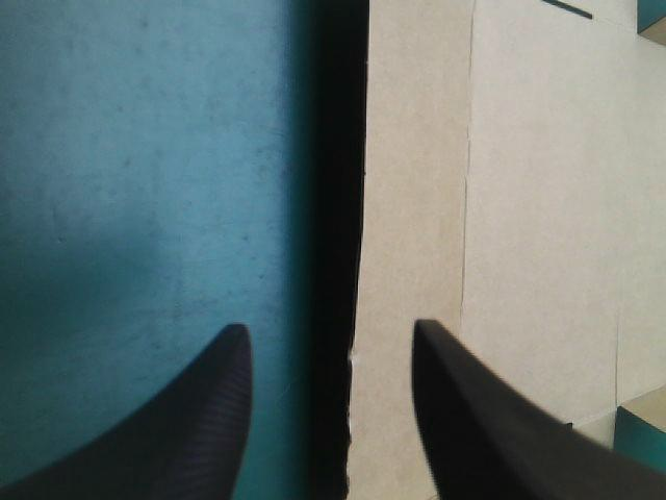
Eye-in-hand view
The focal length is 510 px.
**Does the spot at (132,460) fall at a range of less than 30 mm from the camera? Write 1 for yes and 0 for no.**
0

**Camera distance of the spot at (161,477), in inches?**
2.5 in.

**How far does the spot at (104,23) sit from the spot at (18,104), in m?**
0.039 m.

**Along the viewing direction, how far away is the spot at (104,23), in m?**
0.175 m.

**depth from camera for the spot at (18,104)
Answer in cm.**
16.3 cm.

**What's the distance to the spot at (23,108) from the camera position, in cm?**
16.4 cm.

